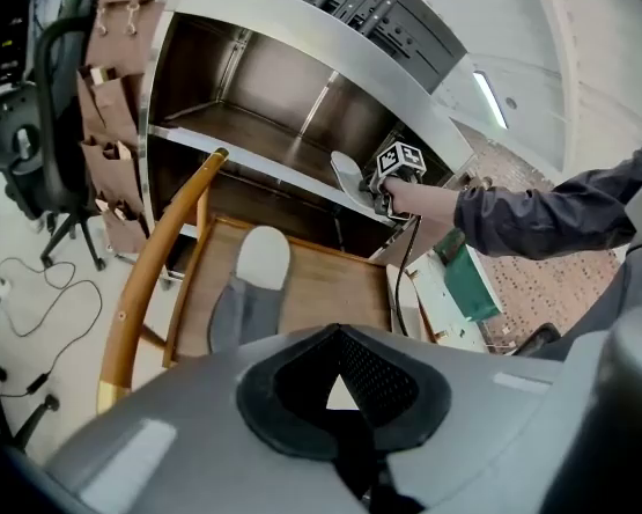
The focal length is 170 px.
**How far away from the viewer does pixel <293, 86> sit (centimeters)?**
48.2 cm

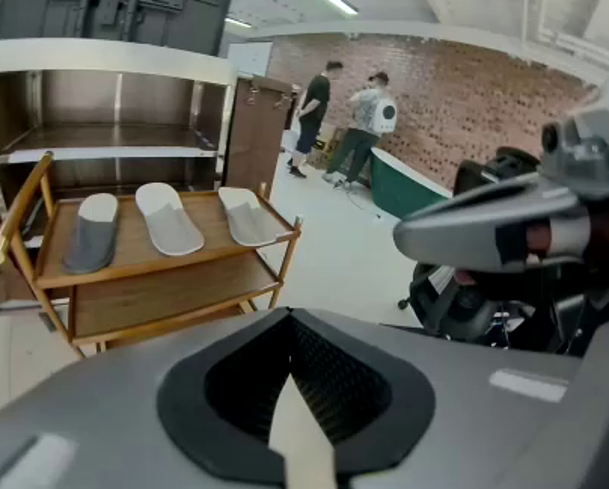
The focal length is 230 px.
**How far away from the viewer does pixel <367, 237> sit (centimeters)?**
203.9 cm

